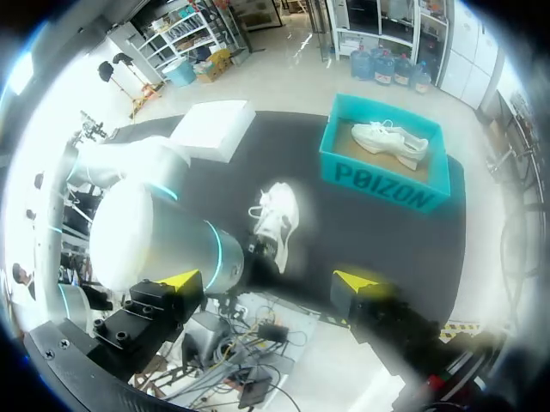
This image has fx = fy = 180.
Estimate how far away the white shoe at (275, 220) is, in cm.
56.0
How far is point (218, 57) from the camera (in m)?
2.270
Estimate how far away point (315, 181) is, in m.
0.591
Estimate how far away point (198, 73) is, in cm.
236.7
